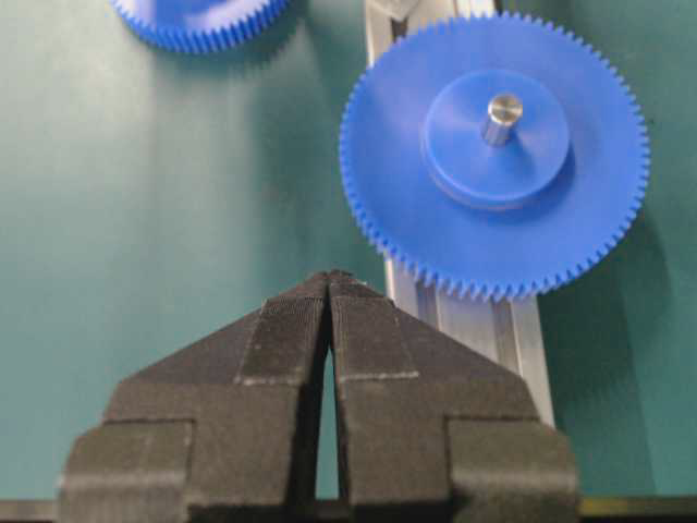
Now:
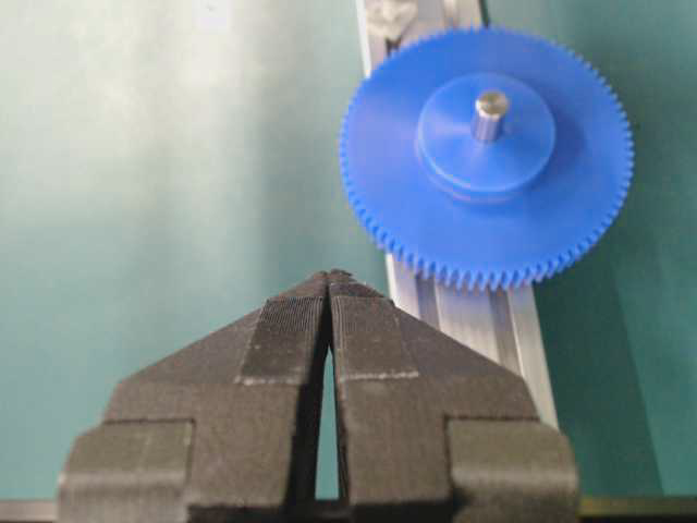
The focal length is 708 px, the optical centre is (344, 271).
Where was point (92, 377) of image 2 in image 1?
[77, 373]
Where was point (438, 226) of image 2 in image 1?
[442, 234]
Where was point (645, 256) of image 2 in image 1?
[652, 261]
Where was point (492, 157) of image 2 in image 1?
[502, 163]
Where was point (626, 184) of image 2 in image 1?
[641, 195]
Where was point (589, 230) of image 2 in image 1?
[600, 243]
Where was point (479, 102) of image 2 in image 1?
[491, 107]
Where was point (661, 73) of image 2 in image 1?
[678, 64]
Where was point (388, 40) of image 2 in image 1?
[393, 21]
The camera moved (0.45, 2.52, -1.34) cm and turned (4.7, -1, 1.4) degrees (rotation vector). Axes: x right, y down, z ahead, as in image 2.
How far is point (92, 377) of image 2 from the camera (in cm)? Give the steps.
Match in image 1: (77, 373)
Lens distortion: small
Corrected for the turn = (77, 373) rotated by (-4.7, 1, -1.4) degrees = (90, 439)
Disparity in y = 439 - 377 = 62 px
Pixels from centre = 439 - 271 = 168 px
Depth = (focal length * move down - pixels from centre * move ahead) / disparity = (708 * 2.52 - 168 * (-1.34)) / 62 = (1784.16 - (-225.12)) / 62 = 2009.28 / 62 = 32.4 cm
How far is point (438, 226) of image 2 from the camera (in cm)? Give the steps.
Match in image 1: (442, 234)
Lens distortion: small
Corrected for the turn = (442, 234) rotated by (-4.7, 1, -1.4) degrees = (454, 290)
Disparity in y = 290 - 226 = 64 px
Pixels from centre = 290 - 271 = 19 px
Depth = (focal length * move down - pixels from centre * move ahead) / disparity = (708 * 2.52 - 19 * (-1.34)) / 64 = (1784.16 - (-25.46)) / 64 = 1809.62 / 64 = 28.3 cm
